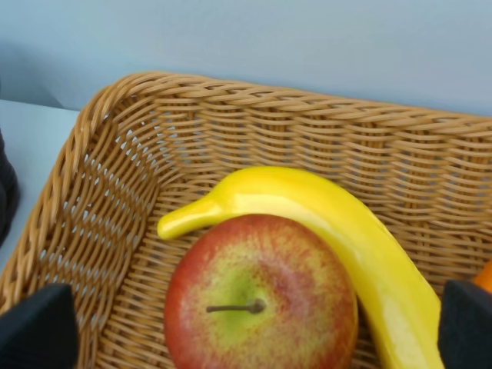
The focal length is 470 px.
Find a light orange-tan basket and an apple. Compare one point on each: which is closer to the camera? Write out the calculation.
Light orange-tan basket: pixel (157, 137), depth ≈ 26.3 cm
Apple: pixel (260, 296), depth ≈ 17.0 cm
Compare the depths: 17.0 < 26.3
Closer to the camera: apple
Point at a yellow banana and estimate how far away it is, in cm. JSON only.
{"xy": [402, 307], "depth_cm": 19.0}
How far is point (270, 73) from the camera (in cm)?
25.8
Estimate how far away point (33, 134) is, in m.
0.33
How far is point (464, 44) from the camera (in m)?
0.22
